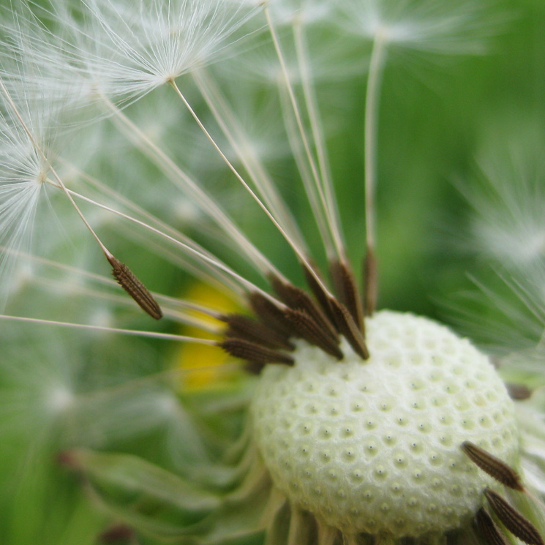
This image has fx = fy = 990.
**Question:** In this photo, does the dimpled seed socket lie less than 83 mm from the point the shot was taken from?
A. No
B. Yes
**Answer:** B

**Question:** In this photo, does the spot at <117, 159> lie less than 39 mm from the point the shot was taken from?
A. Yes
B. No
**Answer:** B

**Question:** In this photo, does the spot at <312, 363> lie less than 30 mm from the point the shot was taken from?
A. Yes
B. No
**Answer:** B

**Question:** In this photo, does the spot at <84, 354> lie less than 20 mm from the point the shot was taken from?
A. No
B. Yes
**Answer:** A

